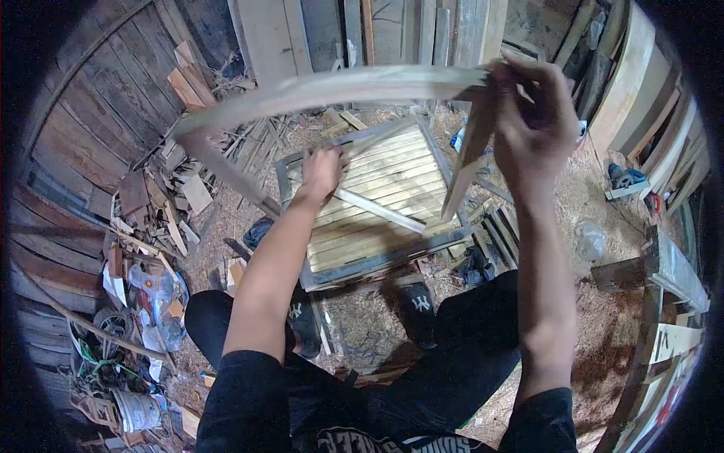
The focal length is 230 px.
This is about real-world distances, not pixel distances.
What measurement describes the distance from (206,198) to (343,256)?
94.9 centimetres

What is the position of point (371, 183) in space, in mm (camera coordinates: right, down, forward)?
(14, -117, 529)

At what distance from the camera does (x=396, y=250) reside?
49.0cm

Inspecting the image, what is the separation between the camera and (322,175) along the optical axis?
1.443 feet

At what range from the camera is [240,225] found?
3.092ft

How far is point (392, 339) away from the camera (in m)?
0.727

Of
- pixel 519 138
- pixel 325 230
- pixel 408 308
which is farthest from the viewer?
pixel 408 308

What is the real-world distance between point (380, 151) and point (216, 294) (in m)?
0.493

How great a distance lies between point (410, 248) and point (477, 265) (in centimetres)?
37.1

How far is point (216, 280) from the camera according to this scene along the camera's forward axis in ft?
2.935

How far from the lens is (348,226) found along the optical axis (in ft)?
1.666

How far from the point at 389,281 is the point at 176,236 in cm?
112.8

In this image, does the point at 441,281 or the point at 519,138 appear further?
the point at 441,281

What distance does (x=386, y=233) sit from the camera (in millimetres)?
498

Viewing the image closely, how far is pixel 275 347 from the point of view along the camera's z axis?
0.243m

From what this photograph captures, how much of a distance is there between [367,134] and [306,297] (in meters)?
0.555

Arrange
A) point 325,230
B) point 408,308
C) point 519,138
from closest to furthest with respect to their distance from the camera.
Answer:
point 519,138 < point 325,230 < point 408,308

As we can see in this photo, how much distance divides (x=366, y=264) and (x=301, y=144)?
0.771m

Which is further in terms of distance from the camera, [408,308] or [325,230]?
[408,308]

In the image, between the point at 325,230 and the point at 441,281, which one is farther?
the point at 441,281

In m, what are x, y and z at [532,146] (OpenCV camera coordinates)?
(0.130, -0.068, 0.137)

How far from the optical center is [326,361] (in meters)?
0.743

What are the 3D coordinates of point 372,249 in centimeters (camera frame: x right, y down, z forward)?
(1.4, 3.3, 49.5)
